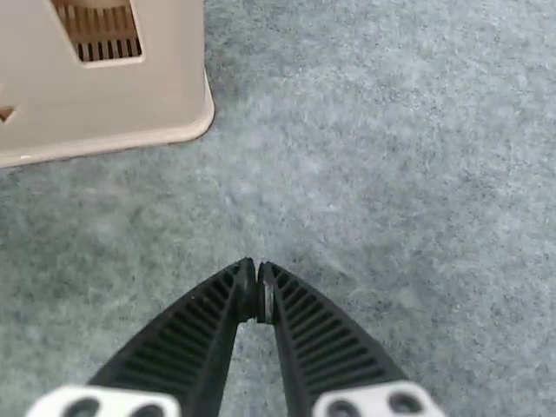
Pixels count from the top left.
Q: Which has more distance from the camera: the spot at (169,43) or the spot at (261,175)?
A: spot at (261,175)
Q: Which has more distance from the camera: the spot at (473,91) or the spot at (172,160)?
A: spot at (473,91)
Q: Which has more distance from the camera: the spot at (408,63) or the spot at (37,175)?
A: spot at (408,63)
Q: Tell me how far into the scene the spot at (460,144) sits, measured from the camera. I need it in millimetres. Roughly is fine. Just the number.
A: 218
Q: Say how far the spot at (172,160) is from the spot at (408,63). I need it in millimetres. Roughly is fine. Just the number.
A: 151
